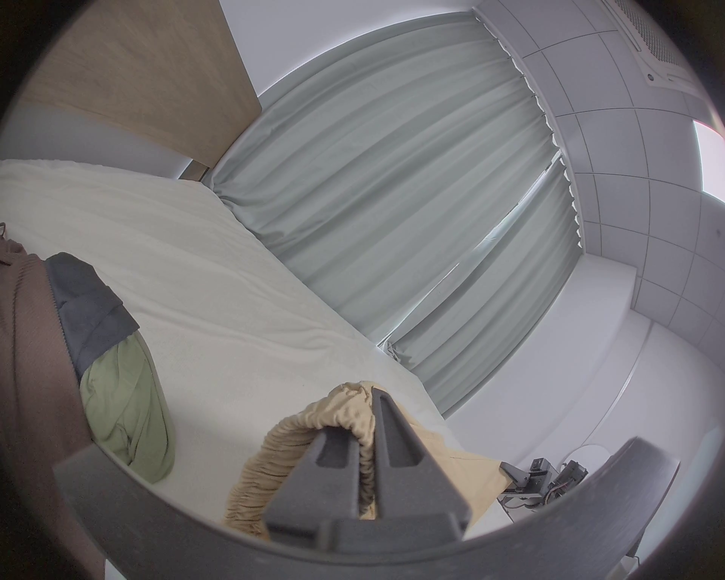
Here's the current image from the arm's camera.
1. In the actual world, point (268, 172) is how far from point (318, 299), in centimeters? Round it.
71 centimeters
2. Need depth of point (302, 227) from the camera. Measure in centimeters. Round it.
98 centimeters
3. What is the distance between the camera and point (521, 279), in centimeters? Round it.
142 centimeters
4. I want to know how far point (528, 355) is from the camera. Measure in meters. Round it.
1.61 meters
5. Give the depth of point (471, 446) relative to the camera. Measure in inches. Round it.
58 inches
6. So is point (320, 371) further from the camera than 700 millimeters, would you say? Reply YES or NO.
NO
